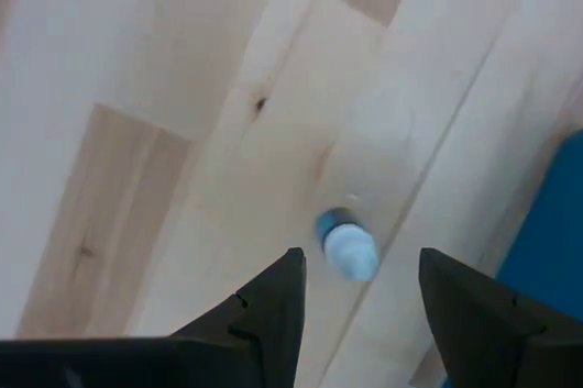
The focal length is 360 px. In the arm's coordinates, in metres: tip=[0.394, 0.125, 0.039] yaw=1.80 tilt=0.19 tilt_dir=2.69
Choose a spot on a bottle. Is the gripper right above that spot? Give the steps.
Bottle: at (348, 247)
Where the gripper would land: (350, 238)
Error right in the picture ≈ -0.001 m
Error up in the picture ≈ -0.003 m
Picture right, in the arm's axes = (cos(yaw), sin(yaw)) = (cos(1.80), sin(1.80)) = (-0.227, 0.974)
Picture up, in the arm's axes = (-sin(yaw), cos(yaw)) = (-0.974, -0.227)
Move = error right * picture right + error up * picture up = -0.001 * (-0.227, 0.974) + (-0.003) * (-0.974, -0.227) = (0.003, 0.000) m
New position = tip + move = (0.394, 0.125) + (0.003, 0.000) = (0.397, 0.125) m
Distance to move = sqrt(0.003^2 + 0.000^2) = 0.003 m
Lined up (within 0.02 m)? 0.003 < 0.02, so yes
